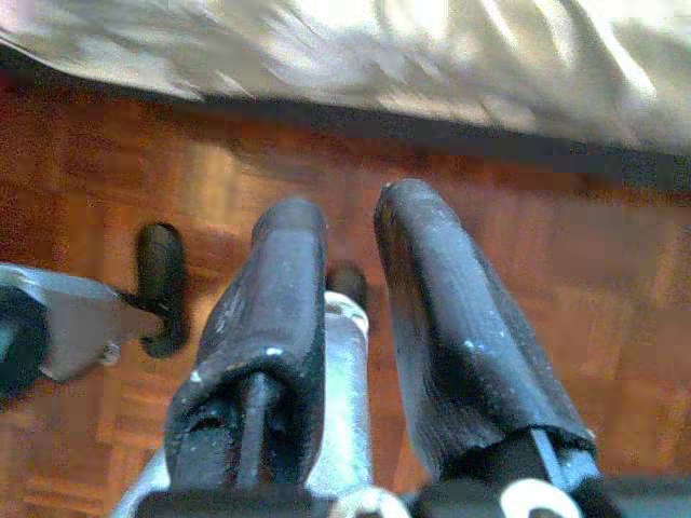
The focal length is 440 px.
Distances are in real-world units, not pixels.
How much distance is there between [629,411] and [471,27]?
0.688 m

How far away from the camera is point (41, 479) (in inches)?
27.63

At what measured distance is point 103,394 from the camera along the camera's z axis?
68.7 cm

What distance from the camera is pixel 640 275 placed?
0.667 metres

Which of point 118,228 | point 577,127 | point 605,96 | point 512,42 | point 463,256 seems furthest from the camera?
point 118,228

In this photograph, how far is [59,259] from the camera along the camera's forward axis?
2.194 feet

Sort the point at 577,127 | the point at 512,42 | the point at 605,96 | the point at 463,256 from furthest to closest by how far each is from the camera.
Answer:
the point at 577,127 → the point at 605,96 → the point at 512,42 → the point at 463,256

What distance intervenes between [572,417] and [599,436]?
2.564 feet

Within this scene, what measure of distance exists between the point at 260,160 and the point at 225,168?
0.184 ft

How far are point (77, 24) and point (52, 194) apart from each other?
408 mm

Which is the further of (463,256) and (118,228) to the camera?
(118,228)

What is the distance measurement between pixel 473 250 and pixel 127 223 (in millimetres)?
696

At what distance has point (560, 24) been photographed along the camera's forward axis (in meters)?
0.263

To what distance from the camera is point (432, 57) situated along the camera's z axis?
0.306 m

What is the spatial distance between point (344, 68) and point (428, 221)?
29.9 centimetres

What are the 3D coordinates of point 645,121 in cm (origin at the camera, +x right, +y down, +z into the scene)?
(25.3, -10.9, 36.2)

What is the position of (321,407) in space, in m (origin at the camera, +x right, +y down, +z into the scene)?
(-0.004, 0.024, 0.066)

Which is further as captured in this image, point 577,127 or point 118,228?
point 118,228

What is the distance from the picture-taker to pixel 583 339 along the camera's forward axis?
677 millimetres

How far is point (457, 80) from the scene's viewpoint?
0.335 metres

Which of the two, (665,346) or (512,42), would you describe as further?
(665,346)

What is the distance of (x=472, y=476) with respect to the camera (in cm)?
6.6

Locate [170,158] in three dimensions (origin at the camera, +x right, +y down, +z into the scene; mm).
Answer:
(-267, -141, 652)
